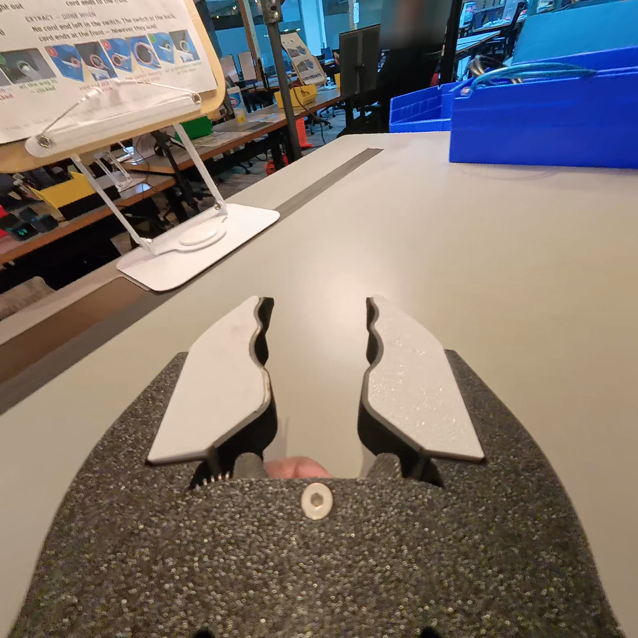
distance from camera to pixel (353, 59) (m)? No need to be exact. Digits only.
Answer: 1.60
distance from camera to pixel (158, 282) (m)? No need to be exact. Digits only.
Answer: 0.35
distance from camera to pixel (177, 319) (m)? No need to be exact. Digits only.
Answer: 0.29
